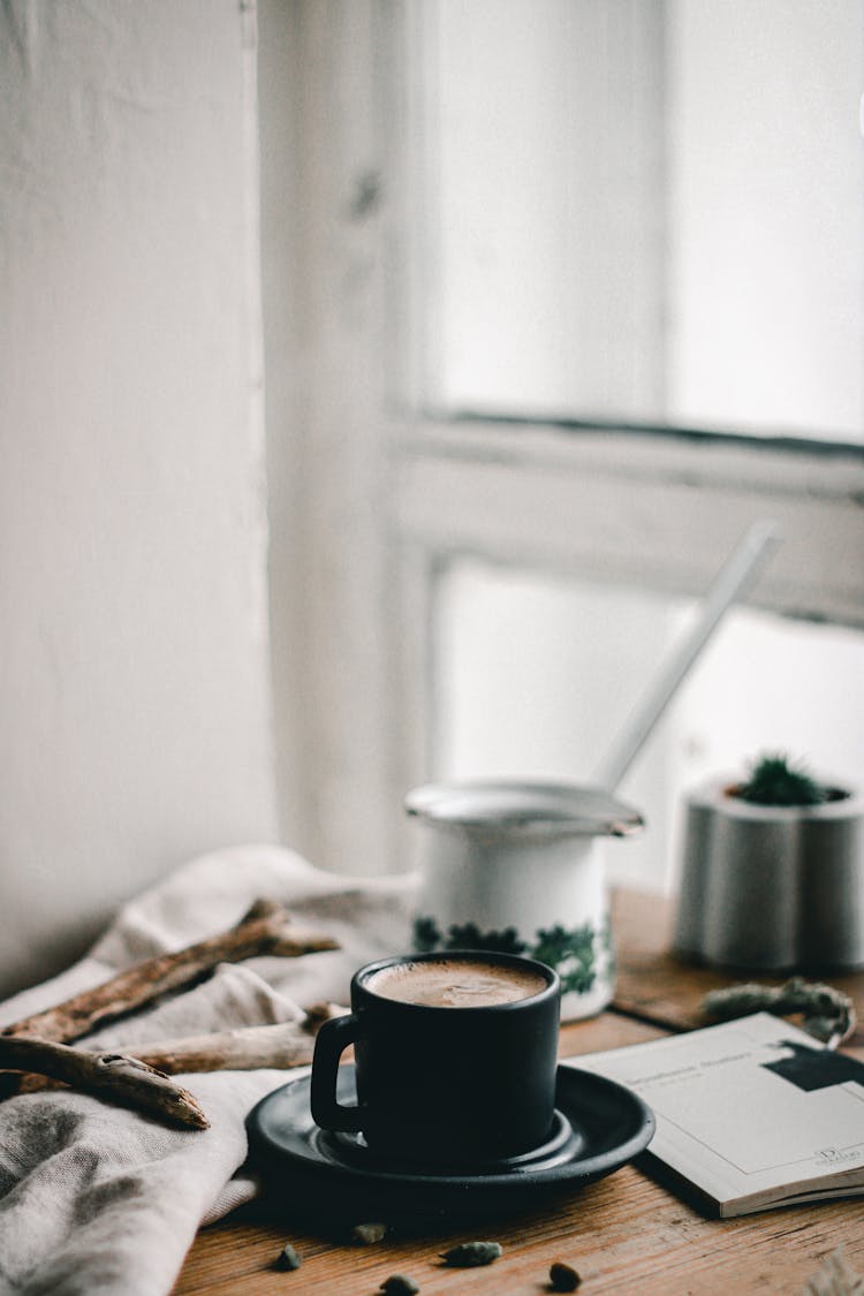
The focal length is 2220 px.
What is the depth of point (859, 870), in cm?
107.6
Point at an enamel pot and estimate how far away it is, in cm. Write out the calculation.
Location: (522, 877)
Edge pixels: (426, 786), (613, 964)
Span in pixels = sqrt((613 - 426)**2 + (964 - 786)**2) = 258 px
True span ~ 11.3 cm
Depth = focal length * true span / span in pixels = 2220 * 11.3 / 258 = 97.2 cm
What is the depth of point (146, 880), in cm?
105.6
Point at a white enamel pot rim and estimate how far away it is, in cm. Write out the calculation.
Location: (523, 810)
Edge pixels: (404, 800), (643, 820)
Span in pixels = sqrt((643 - 404)**2 + (820 - 800)**2) = 240 px
True span ~ 11.1 cm
Depth = focal length * true span / span in pixels = 2220 * 11.1 / 240 = 102.7 cm
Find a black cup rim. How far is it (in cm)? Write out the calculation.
Location: (447, 957)
Edge pixels: (351, 978), (559, 978)
Span in pixels = 559 - 351 = 208 px
True span ~ 7.7 cm
Depth = focal length * true span / span in pixels = 2220 * 7.7 / 208 = 82.2 cm
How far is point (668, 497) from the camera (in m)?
1.37
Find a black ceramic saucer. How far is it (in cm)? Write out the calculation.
Location: (422, 1191)
Edge pixels: (258, 1168), (646, 1144)
Span in pixels = sqrt((646 - 258)**2 + (1168 - 1144)**2) = 389 px
True span ~ 14.0 cm
Depth = focal length * true span / span in pixels = 2220 * 14.0 / 389 = 79.9 cm
